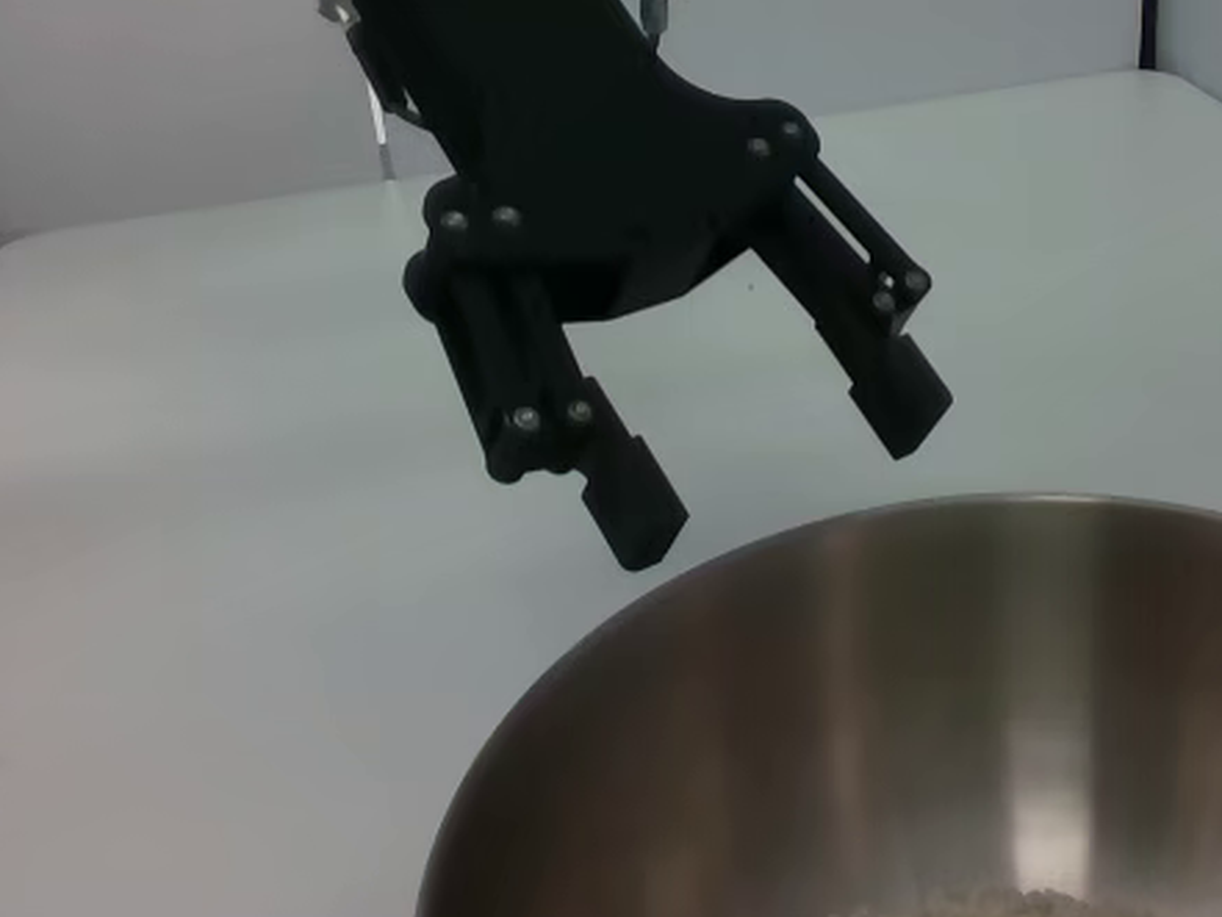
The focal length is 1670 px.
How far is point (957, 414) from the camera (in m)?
0.59
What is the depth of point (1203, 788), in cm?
37.9
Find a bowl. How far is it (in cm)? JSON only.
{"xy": [1095, 657], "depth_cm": 39.2}
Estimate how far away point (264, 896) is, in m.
0.41
